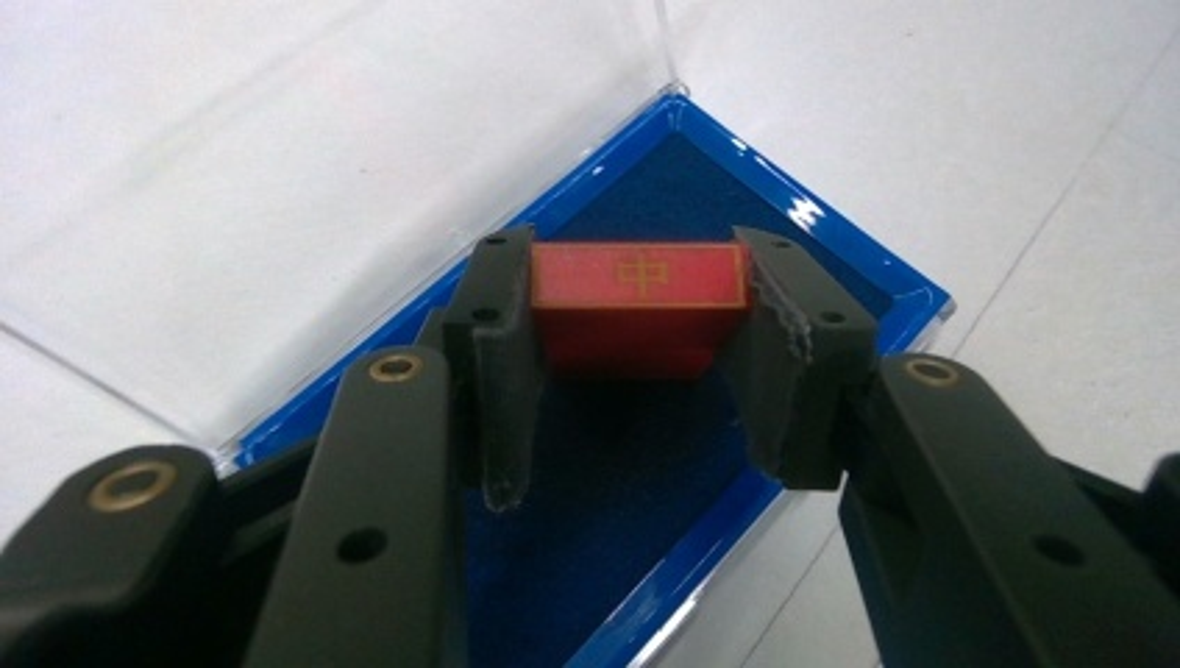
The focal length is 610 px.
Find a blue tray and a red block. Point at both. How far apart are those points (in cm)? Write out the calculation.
Blue tray: pixel (591, 563), depth ≈ 11.3 cm
Red block: pixel (641, 304), depth ≈ 8.1 cm
Difference across the image ≈ 4.7 cm
Depth difference = 11.3 − 8.1 = 3.2 cm
Straight-line distance = √(difference across the image² + depth difference²) = √(4.7² + 3.2²) = 5.7 cm
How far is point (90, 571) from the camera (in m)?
0.047
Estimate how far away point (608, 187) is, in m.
0.146
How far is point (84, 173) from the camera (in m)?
0.166
